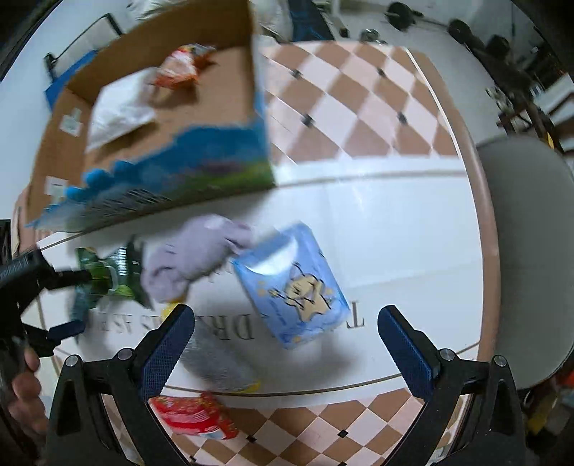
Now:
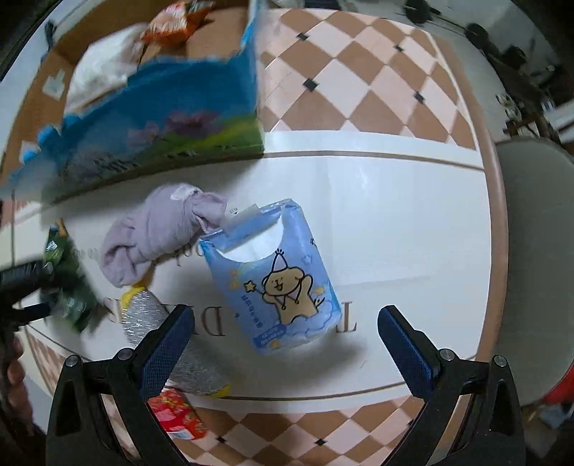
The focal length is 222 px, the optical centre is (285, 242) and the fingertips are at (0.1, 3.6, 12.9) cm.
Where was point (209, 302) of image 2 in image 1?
[239, 310]
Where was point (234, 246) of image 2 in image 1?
[260, 262]
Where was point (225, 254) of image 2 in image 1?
[253, 269]
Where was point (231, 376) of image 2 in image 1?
[260, 374]
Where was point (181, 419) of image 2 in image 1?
[215, 419]
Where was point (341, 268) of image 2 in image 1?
[347, 274]
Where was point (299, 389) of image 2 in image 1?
[320, 382]
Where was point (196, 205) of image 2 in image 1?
[228, 232]
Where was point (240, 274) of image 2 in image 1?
[266, 283]
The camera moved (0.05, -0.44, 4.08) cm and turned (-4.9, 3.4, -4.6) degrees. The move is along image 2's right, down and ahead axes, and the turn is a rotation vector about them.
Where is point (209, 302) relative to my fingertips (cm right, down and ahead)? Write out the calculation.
Same point in image 1: (239, 310)
Lens distortion: small
Corrected for the turn = (239, 310) rotated by (4.9, -3.4, 4.6) degrees = (222, 286)
Shift in y = 286 - 302 = -16 px
Pixels from centre = 286 - 242 = 44 px
Depth = (focal length * move down - pixels from centre * move ahead) / shift = (222 * (-0.44) - 44 * 4.08) / (-16) = (-97.68 - 179.52) / (-16) = -277.2 / (-16) = 17.3 cm
Right of the camera ≈ -6.4 cm
Down from the camera ≈ 5.0 cm
From the fingertips = (right, down, depth) - fingertips = (-6.4, 5.0, 17.3) - (0.1, 3.6, 12.9) = (-6.5, 1.4, 4.4) cm
Between the fingers? no
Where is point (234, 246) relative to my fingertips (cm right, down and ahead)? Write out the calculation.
Same point in image 1: (260, 262)
Lens distortion: small
Corrected for the turn = (260, 262) rotated by (4.9, -3.4, 4.6) degrees = (246, 240)
Shift in x = 246 - 234 = 12 px
Pixels from centre = 246 - 285 = -39 px
Depth = (focal length * move right - pixels from centre * move ahead) / shift = (222 * 0.05 - (-39) * 4.08) / 12 = (11.1 - (-159.12)) / 12 = 170.22 / 12 = 14.2 cm
Right of the camera = (x - centre x) * depth / focal length = (234 - 285) * 14.2 / 222 = -3.3 cm
Down from the camera = (y - centre y) * depth / focal length = (246 - 242) * 14.2 / 222 = 0.3 cm
From the fingertips = (right, down, depth) - fingertips = (-3.3, 0.3, 14.2) - (0.1, 3.6, 12.9) = (-3.4, -3.3, 1.3) cm
Between the fingers? no
